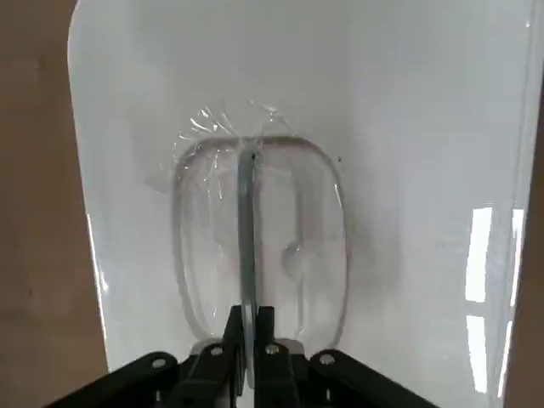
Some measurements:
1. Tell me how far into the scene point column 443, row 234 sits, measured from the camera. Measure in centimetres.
22.1 centimeters
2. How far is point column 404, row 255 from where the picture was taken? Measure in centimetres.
22.3 centimeters
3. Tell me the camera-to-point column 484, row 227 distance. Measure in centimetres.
21.7 centimeters
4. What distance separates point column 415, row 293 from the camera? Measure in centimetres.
22.7 centimeters
